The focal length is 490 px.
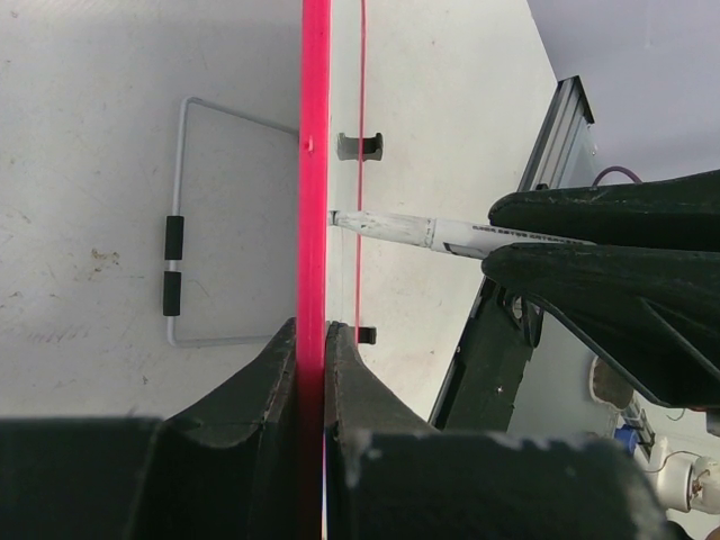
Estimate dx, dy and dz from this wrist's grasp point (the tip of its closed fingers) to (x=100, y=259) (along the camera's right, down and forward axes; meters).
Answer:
(-0.130, -0.025, 0.112)

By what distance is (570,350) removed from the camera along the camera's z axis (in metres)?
0.793

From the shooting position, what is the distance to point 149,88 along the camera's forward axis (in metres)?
0.279

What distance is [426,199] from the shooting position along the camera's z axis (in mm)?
489

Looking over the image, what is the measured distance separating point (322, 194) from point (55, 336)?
0.693 ft

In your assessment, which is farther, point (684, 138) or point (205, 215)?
point (684, 138)

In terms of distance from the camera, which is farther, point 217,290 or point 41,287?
point 217,290

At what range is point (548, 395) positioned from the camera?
0.731 meters

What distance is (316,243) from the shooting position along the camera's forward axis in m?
0.106

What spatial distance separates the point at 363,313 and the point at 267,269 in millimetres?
110

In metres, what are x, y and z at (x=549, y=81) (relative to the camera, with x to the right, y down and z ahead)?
(0.266, -0.266, 0.702)

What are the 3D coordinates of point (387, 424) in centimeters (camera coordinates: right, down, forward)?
(0.4, 2.4, 7.6)

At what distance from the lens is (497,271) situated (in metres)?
0.134

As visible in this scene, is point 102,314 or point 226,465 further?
point 102,314

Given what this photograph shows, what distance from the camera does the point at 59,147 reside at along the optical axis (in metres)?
0.244

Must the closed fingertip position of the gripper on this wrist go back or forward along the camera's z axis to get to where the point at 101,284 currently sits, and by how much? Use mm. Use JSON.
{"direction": "forward", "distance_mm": 113}

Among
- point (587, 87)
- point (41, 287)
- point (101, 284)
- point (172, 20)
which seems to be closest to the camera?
point (41, 287)

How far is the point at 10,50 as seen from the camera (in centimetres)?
22.7

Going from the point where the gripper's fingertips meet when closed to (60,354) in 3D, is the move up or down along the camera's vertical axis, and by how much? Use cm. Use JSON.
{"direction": "down", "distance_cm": 2.6}

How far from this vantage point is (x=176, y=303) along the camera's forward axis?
291 mm

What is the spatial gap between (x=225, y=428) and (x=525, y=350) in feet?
2.092

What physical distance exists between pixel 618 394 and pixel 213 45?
88.3 centimetres

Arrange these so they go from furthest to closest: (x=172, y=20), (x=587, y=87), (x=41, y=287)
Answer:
(x=587, y=87)
(x=172, y=20)
(x=41, y=287)

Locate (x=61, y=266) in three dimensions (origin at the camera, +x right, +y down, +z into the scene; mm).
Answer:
(-157, -2, 246)

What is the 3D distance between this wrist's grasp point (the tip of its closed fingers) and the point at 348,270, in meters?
0.258

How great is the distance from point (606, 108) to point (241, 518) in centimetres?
87.4

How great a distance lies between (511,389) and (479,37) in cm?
42.4
